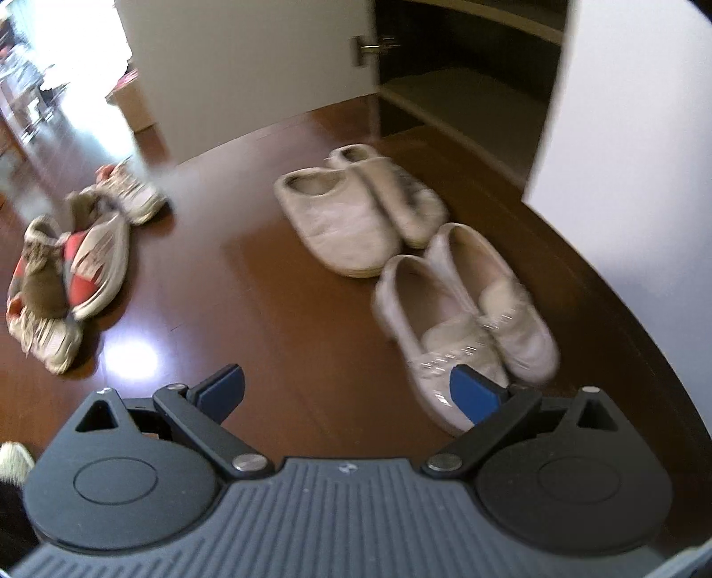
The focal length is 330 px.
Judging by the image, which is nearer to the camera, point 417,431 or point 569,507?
point 569,507

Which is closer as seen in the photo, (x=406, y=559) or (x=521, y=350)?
(x=406, y=559)

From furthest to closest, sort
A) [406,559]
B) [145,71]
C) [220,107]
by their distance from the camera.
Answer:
[220,107], [145,71], [406,559]

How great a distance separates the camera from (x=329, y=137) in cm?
68.0

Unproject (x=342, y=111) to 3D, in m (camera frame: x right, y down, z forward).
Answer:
(-0.023, -0.451, 0.744)

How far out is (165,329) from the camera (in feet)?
1.466

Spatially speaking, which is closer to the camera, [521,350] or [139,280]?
[521,350]

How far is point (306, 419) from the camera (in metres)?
0.368

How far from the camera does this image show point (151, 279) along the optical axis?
0.501 meters

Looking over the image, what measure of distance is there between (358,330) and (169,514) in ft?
1.272

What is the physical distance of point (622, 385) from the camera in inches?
13.45

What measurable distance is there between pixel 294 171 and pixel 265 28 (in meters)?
0.270

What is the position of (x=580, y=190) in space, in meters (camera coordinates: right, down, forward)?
(0.242, -0.109, 0.280)

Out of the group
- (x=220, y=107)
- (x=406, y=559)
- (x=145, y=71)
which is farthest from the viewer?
(x=220, y=107)

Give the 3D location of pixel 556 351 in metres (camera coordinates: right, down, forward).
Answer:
(0.252, 0.072, 0.350)

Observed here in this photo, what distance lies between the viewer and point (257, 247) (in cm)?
51.6

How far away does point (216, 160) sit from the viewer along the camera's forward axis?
675 millimetres

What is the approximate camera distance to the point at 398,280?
1.226 feet

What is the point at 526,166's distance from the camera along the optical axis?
39.0 cm

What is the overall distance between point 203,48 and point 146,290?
0.403 metres

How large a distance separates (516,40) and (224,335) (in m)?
0.779

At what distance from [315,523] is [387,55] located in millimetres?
668

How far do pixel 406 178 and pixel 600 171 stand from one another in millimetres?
324
